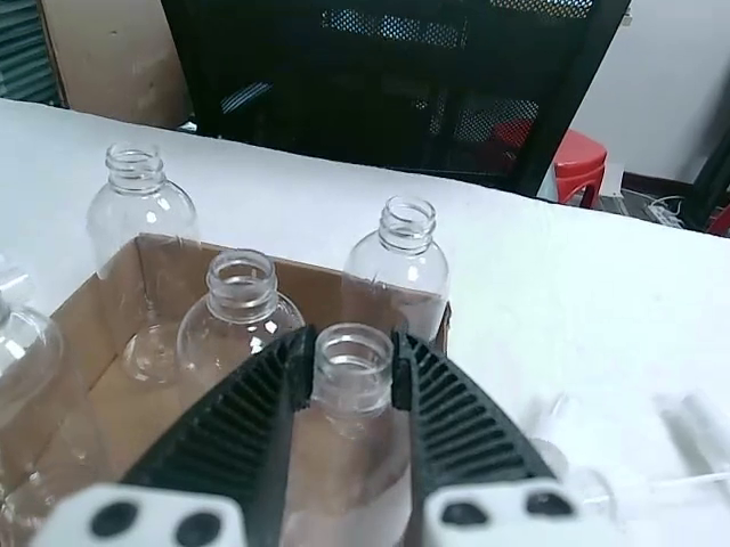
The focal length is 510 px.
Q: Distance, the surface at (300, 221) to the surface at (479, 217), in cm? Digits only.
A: 15.3
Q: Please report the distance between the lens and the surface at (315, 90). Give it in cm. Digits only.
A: 62.1
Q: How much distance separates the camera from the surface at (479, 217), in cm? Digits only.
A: 44.0
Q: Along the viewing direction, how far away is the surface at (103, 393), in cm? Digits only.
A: 25.3
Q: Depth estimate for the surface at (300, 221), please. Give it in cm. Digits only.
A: 40.1
